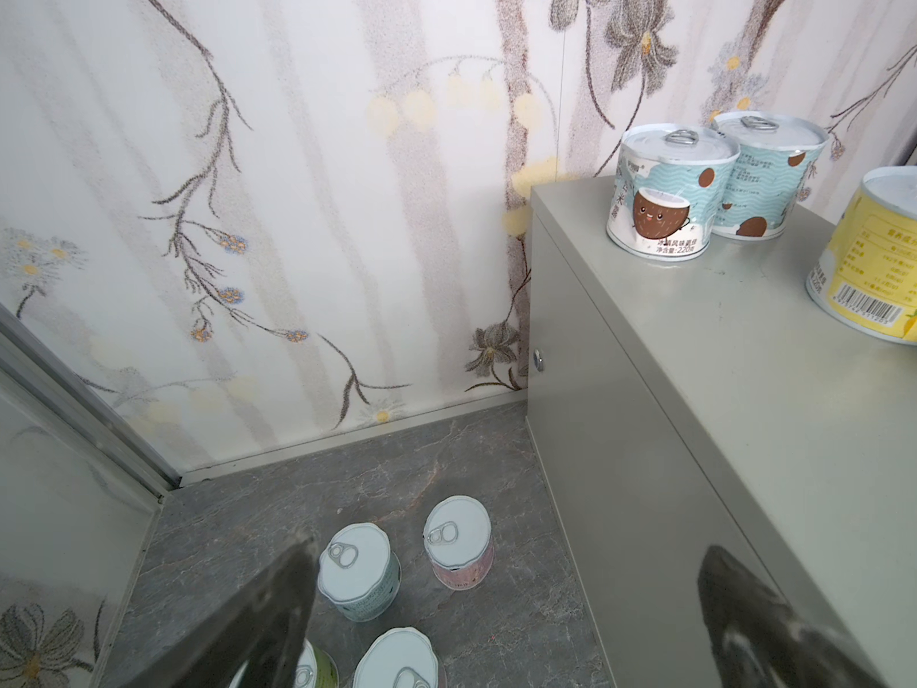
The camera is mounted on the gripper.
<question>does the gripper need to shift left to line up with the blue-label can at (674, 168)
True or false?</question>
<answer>False</answer>
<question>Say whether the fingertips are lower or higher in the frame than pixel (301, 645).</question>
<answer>Higher</answer>
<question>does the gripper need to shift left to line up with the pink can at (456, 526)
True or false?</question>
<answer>True</answer>
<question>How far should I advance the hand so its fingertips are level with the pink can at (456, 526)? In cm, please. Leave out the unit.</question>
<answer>23.5</answer>
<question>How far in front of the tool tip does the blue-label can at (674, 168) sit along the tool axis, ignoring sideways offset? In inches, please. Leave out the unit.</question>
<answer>7.4</answer>
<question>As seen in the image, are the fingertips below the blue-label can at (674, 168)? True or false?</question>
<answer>True</answer>
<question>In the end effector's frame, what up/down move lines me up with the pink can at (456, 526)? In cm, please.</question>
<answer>down: 27.9</answer>
